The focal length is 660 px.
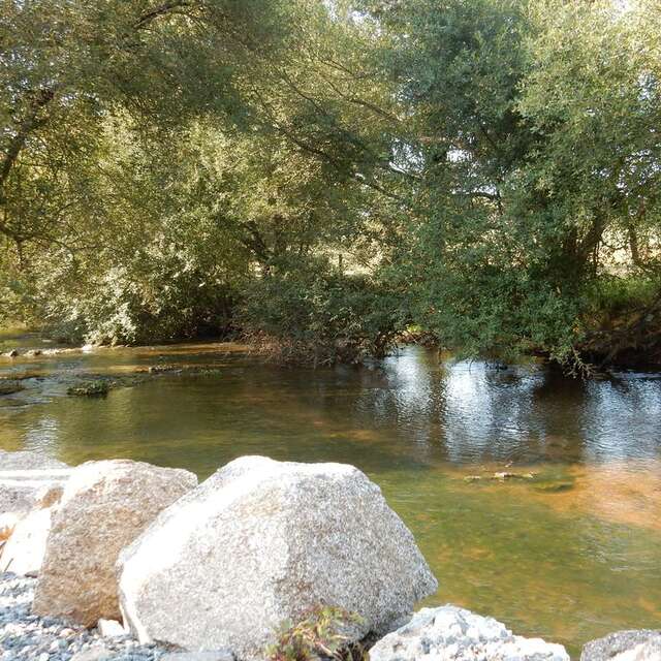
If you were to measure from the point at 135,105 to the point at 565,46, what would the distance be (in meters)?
10.1

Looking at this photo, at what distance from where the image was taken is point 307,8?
18891 millimetres

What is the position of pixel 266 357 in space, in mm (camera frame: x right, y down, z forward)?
(-2262, 975, 23328)

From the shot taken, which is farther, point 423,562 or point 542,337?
point 542,337

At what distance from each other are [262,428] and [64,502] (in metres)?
8.19

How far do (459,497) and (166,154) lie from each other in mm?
12620

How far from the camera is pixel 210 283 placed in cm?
2838

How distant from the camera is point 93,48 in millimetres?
13508

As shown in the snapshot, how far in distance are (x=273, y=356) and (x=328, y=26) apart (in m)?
10.5

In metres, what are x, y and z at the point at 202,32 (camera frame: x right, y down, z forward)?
(-3.25, -7.58, 16.67)

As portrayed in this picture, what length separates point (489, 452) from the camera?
1117cm

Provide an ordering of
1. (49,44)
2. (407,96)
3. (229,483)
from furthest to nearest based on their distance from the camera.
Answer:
1. (407,96)
2. (49,44)
3. (229,483)

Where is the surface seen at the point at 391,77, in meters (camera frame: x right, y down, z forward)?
(1.55, -6.37, 16.53)

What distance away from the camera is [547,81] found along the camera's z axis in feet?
41.2

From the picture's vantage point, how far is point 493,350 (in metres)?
15.7

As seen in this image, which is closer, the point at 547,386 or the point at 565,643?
the point at 565,643

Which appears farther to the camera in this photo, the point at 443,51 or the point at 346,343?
the point at 346,343

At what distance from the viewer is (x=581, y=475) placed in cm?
974

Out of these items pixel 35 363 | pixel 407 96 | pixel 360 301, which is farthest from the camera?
pixel 35 363

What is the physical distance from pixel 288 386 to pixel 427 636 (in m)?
14.7

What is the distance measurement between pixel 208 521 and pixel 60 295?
25911 mm

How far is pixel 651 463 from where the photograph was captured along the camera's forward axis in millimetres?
10195

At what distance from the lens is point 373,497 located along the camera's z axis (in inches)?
182
